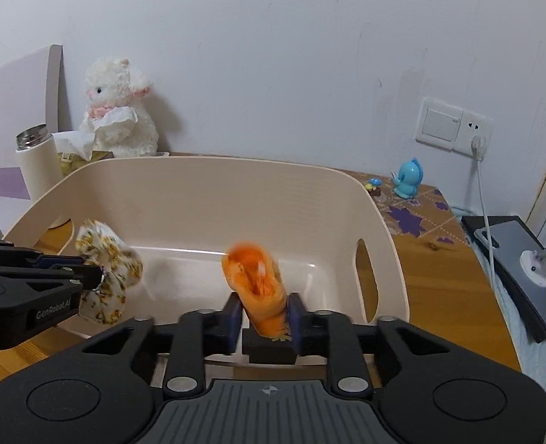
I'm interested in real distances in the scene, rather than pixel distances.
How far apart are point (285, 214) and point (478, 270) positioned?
0.966 feet

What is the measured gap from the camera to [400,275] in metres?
0.16

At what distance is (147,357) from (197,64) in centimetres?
53.5

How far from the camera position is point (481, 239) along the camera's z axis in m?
0.45

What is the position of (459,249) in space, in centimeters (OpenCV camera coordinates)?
(28.4, 3.9, 37.3)

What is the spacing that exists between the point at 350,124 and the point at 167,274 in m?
0.41

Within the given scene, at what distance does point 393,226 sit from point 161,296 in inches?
12.98

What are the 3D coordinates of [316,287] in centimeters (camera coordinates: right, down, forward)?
(4.6, 6.9, 29.9)

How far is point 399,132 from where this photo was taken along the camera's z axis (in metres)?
0.50

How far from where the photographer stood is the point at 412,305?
28.7cm

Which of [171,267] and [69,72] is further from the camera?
[69,72]

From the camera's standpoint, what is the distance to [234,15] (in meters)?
0.41

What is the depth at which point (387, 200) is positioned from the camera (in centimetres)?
47.0

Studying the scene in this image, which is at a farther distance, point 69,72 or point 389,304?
point 69,72

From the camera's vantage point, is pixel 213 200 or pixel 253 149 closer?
pixel 213 200

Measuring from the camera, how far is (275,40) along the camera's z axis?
17.17 inches

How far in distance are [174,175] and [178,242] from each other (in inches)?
3.33

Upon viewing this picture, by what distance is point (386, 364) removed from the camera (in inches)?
2.80

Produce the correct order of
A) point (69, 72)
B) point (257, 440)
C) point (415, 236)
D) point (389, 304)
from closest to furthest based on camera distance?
point (257, 440) → point (389, 304) → point (415, 236) → point (69, 72)

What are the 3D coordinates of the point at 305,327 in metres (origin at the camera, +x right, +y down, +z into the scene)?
(0.011, 0.037, 0.096)

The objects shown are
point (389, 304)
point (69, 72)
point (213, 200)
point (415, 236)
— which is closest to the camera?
point (389, 304)

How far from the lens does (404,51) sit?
1.343ft

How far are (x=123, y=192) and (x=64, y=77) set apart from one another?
49.8 cm
